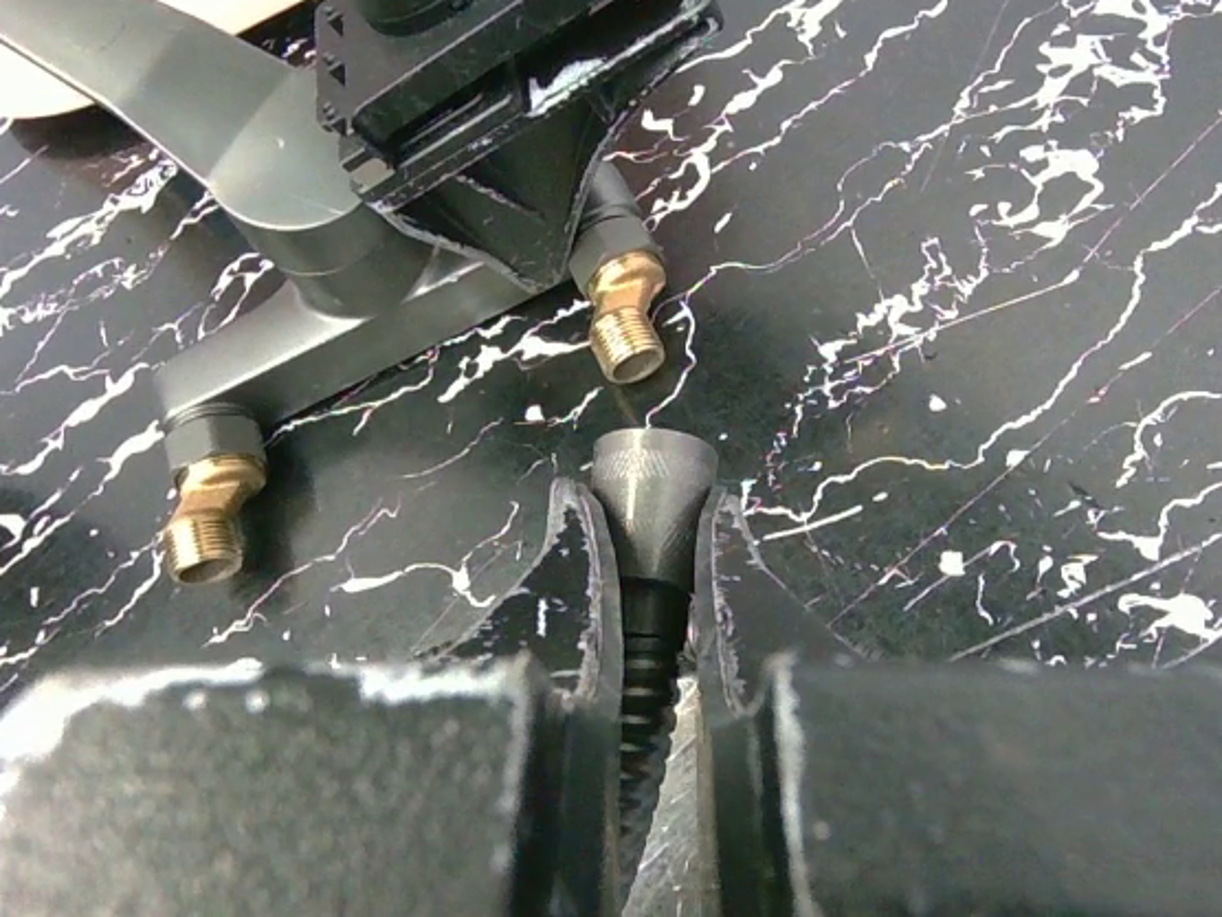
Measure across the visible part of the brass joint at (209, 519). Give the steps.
Actual size ≈ 4.0 cm
Edges: (191, 583), (228, 457)
Size in pixels = sqrt((228 - 191)^2 + (583 - 457)^2) = 131 px
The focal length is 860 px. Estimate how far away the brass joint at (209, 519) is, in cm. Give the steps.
Depth = focal length * actual size / size in pixels = 860 * 4.0 / 131 = 26.3 cm
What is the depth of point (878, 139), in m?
0.31
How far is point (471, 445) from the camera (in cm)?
28.0
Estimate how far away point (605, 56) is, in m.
0.20
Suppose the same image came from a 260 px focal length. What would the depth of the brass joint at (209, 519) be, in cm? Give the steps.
Depth = focal length * actual size / size in pixels = 260 * 4.0 / 131 = 7.9 cm
